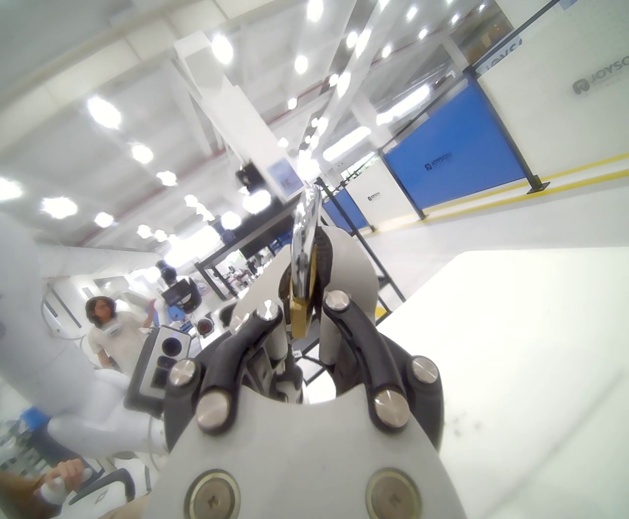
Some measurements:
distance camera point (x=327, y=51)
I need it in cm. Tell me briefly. Relative to the camera, point (x=327, y=51) sits at a depth of 444.9 cm.
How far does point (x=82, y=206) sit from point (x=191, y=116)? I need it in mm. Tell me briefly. Straight-line distance, point (x=191, y=116) to point (x=82, y=206): 2663 mm.
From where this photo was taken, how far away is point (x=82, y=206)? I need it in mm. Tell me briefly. Point (x=82, y=206) sits 4192 mm from the camera.
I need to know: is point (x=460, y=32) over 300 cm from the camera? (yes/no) yes
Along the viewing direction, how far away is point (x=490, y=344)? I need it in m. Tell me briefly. From the viewpoint of this photo, point (x=490, y=344) is 0.364 m away.
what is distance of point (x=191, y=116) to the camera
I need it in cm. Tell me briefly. From where the picture was taken, point (x=191, y=116) is about 402.8 cm away.
